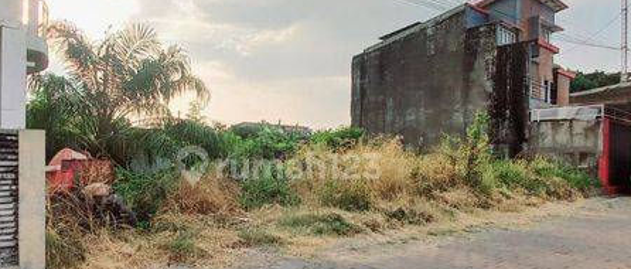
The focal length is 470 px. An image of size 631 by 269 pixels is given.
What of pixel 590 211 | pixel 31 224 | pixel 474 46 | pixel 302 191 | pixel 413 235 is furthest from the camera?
pixel 474 46

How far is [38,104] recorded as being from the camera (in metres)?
10.7

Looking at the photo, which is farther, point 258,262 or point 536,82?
point 536,82

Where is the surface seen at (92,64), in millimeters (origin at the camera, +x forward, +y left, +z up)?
(11660, 5648, 1761)

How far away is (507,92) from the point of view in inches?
774

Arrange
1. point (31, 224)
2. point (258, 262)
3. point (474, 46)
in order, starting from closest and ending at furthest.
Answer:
point (31, 224), point (258, 262), point (474, 46)

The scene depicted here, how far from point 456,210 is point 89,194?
6815 mm

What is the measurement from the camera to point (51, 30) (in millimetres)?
11551

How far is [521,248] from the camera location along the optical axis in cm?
664

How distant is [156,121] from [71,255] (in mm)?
7707

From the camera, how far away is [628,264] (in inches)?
230

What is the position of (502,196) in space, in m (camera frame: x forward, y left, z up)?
(11.70, -4.48, -1.51)

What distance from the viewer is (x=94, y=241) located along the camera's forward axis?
529 centimetres

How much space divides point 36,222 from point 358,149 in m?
7.84

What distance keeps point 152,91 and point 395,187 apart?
6635 mm

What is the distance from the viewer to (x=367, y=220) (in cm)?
775

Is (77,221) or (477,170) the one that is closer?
(77,221)

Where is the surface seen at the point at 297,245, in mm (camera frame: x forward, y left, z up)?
(6257, 249, -1500)

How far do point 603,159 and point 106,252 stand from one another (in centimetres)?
1683

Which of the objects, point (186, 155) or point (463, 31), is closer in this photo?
point (186, 155)

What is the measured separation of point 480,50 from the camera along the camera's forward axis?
2040cm

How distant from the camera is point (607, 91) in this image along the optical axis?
32273mm

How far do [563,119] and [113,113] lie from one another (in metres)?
15.1
